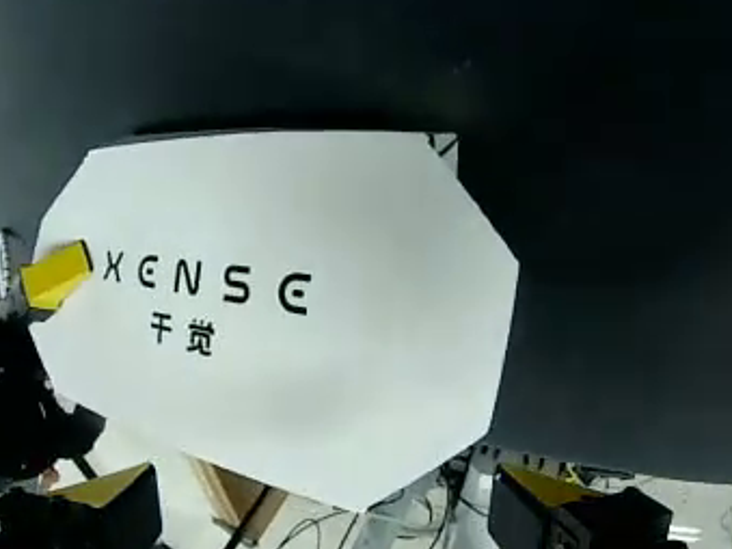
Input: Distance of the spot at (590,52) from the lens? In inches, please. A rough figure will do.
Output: 6
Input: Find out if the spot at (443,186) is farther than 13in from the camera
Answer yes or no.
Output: No
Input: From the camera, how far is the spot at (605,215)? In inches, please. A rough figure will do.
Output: 7
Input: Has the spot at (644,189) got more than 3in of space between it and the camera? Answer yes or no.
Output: Yes
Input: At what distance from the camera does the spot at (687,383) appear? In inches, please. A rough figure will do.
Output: 7
